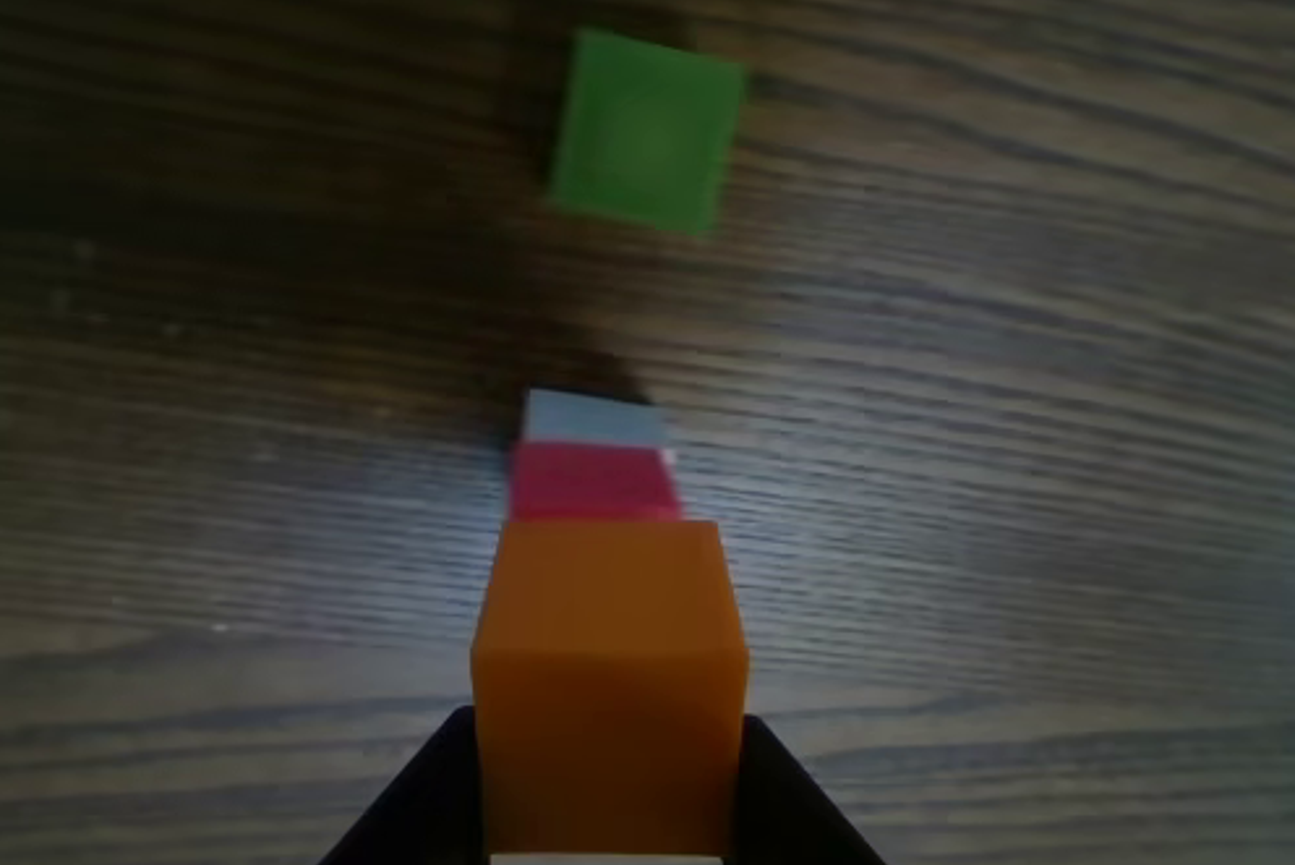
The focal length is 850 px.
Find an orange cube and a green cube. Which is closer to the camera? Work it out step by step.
Orange cube: pixel (609, 646), depth ≈ 7.8 cm
Green cube: pixel (656, 95), depth ≈ 12.7 cm
Compare the depths: 7.8 < 12.7
Answer: orange cube
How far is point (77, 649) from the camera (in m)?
0.179
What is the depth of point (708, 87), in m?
0.127
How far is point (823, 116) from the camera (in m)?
0.154
